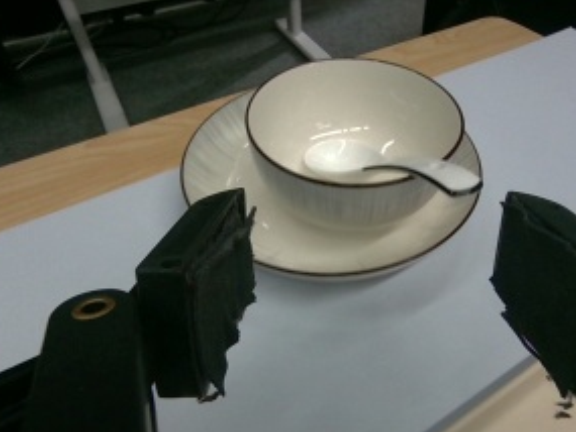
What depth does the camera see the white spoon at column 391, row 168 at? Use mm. approximately 203 mm
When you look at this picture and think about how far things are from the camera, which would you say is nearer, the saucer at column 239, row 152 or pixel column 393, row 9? the saucer at column 239, row 152
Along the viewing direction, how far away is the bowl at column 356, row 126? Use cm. approximately 27.6 cm
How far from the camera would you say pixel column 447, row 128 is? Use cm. approximately 23.1 cm
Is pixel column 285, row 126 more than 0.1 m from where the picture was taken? yep
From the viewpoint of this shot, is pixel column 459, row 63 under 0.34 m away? nope
